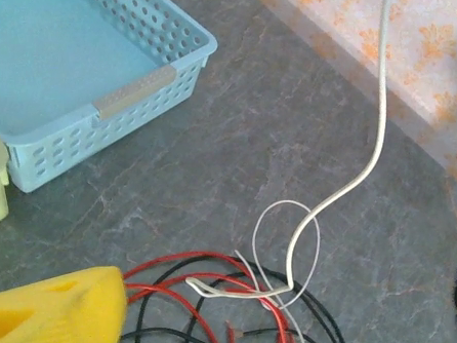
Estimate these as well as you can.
Is the gripper going to be short of the blue basket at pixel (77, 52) even after moving 9 inches in the direction it points? Yep
how far left or right do the fingers have to go to be in line with the blue basket
I need it in inches. It's 8.9 inches left.
